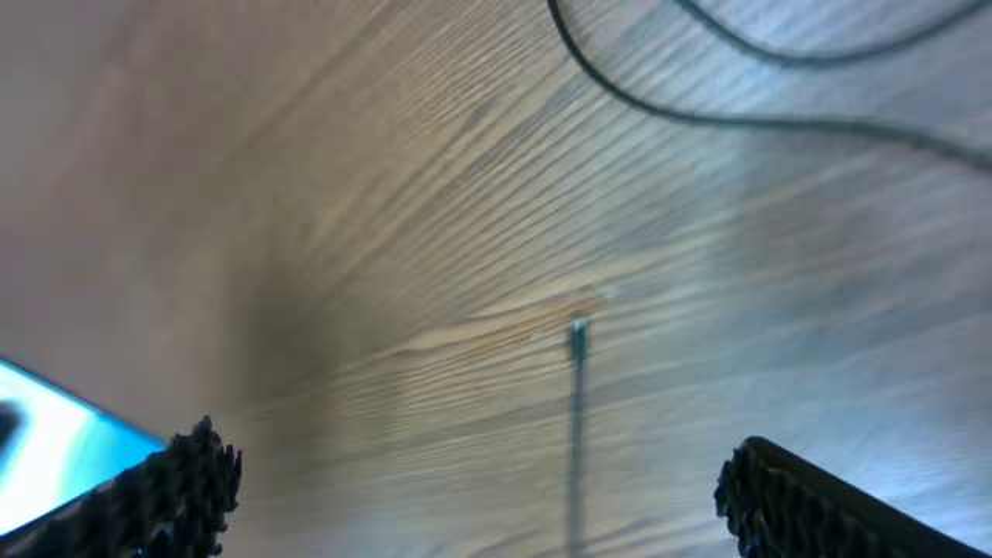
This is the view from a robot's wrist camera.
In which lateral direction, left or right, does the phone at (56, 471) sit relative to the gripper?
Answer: left
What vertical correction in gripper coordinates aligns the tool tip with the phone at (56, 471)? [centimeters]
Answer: down 9.5
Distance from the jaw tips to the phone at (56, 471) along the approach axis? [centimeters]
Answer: 8.8
